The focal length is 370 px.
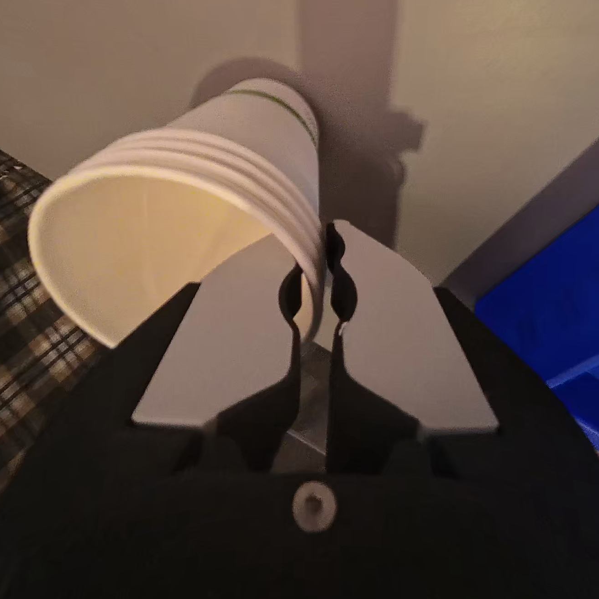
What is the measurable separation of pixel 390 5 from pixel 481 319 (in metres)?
0.19

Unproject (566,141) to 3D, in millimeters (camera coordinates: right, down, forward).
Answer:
(140, -82, 176)

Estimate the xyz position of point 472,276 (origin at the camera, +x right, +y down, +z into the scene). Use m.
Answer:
(0.119, -0.017, 0.246)

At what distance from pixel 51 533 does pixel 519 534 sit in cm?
6.1

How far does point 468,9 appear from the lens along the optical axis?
15.1 cm

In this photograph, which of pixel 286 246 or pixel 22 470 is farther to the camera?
pixel 286 246

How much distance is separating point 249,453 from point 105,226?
0.320 feet

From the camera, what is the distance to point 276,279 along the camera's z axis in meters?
0.10

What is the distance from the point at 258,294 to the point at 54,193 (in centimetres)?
5.9

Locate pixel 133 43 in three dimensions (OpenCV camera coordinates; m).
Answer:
(-0.099, -0.153, 0.207)

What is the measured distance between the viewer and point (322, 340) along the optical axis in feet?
1.10

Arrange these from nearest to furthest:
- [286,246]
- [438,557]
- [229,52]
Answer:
1. [438,557]
2. [286,246]
3. [229,52]

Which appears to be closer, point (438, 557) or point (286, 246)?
point (438, 557)

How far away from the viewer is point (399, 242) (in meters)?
0.24

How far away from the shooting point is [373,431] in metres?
0.07

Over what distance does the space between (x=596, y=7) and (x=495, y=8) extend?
0.04 meters

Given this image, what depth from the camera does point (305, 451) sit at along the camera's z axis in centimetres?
205.9

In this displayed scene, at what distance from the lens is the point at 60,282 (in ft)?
0.42

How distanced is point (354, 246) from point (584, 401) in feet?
0.78

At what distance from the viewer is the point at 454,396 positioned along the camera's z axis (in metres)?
0.07

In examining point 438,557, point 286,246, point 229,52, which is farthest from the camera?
point 229,52

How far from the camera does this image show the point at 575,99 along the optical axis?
16.2 centimetres
